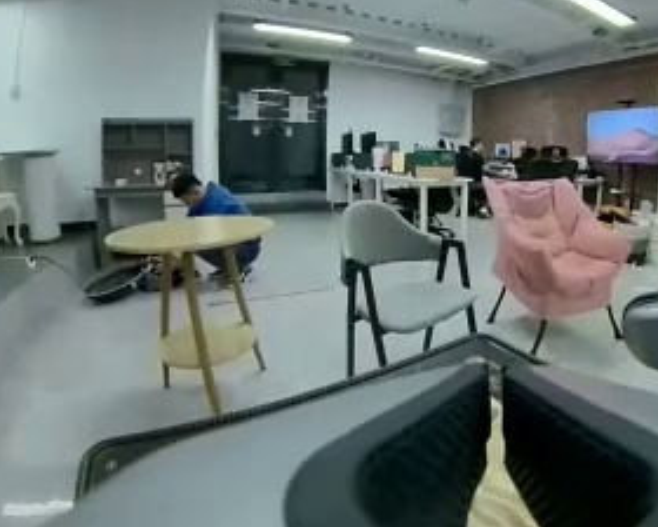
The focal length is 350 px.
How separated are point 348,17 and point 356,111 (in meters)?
1.596

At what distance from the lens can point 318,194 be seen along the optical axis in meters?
6.040

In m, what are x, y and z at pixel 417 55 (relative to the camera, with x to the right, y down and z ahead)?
(1.176, -3.257, 4.934)

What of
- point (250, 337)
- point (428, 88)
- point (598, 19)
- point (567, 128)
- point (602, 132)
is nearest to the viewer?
point (250, 337)

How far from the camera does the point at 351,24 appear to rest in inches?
163.09

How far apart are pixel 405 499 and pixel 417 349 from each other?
182.5 cm

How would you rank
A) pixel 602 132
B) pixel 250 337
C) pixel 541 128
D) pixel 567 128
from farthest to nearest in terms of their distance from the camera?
pixel 541 128 > pixel 567 128 > pixel 602 132 > pixel 250 337

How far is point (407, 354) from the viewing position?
1.791 meters

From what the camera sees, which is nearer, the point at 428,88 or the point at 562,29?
the point at 562,29

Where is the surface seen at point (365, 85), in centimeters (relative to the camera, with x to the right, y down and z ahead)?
(43.3, -282.9, 540.3)

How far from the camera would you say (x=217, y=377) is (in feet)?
5.783

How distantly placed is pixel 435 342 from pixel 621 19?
11.379 feet

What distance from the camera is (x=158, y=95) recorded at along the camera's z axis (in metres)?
3.337

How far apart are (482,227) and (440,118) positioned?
2440mm

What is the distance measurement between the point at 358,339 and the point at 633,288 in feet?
6.908

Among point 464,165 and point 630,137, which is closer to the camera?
point 630,137

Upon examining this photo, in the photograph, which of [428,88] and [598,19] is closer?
[598,19]

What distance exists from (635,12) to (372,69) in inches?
159.26

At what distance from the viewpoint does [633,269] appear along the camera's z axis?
2384 millimetres

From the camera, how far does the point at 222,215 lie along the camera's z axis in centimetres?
270.6

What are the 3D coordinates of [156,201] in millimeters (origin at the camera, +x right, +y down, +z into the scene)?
(-1576, -505, 3360)

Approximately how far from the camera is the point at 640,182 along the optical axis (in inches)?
121.86

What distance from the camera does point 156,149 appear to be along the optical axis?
342.2 centimetres
